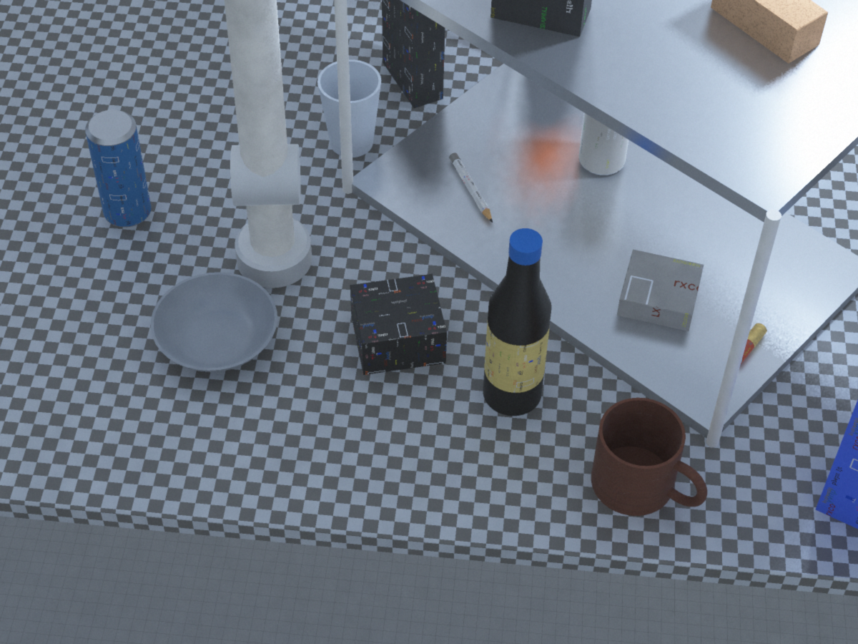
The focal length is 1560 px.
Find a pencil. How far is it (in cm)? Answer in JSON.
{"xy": [470, 185], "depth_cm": 173.6}
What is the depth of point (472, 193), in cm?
173.2
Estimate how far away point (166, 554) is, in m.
2.398
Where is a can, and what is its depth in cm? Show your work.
Position in the image: (119, 167)
Opposite edges: (94, 173), (143, 163)
Apparent size = √((143 - 94)² + (173 - 163)²) = 50 px
True size ≈ 5.2 cm
Distance = focal length × true size / apparent size = 1560 × 5.2 / 50 = 162.2 cm
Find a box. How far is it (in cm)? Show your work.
Position in the image: (398, 324)
Opposite edges: (392, 279), (405, 368)
Apparent size = √((405 - 392)² + (368 - 279)²) = 90 px
True size ≈ 9.3 cm
Distance = focal length × true size / apparent size = 1560 × 9.3 / 90 = 161.2 cm
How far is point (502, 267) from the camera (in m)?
1.674
